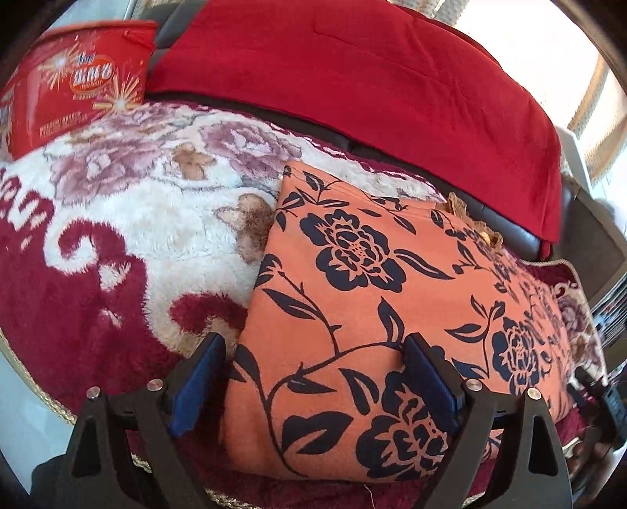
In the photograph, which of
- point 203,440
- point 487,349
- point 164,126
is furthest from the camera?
point 164,126

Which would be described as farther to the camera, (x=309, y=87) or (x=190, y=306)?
(x=309, y=87)

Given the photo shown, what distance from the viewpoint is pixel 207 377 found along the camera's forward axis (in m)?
0.08

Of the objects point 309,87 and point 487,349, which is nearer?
point 487,349

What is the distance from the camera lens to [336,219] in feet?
0.60

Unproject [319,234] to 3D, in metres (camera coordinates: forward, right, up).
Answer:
(0.163, 0.005, 0.022)

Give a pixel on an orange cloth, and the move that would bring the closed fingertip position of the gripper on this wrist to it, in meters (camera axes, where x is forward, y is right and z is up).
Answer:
(376,297), offset (0.008, 0.038, 0.017)

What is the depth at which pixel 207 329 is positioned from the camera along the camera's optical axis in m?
0.12

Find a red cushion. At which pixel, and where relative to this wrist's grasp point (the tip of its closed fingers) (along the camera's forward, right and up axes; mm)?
(352, 82), offset (248, 82, 411)

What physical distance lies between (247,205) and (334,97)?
0.36 metres

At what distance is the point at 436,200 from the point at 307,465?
35.0 cm

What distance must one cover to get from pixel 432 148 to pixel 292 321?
0.49 meters

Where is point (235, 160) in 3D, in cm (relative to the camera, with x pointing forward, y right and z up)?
(22.1, -7.9, 10.9)

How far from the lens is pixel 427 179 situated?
43.4 cm

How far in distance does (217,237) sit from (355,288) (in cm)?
9.8

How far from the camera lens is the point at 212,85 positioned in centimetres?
36.0

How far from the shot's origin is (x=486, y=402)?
0.05 metres

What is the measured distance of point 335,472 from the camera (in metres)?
0.07

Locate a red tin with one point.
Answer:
(74, 86)

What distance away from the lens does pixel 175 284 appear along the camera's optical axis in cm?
12.3
